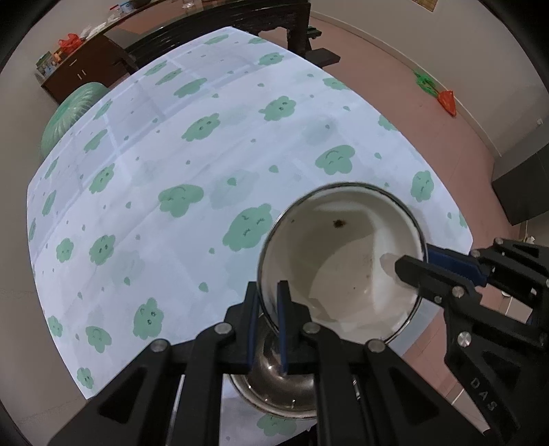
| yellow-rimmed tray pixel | Not in frame |
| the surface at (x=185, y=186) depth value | 27 cm |
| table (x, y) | (x=206, y=154) |
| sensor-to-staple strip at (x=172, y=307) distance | No staple strip in view |
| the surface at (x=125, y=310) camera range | 24 cm |
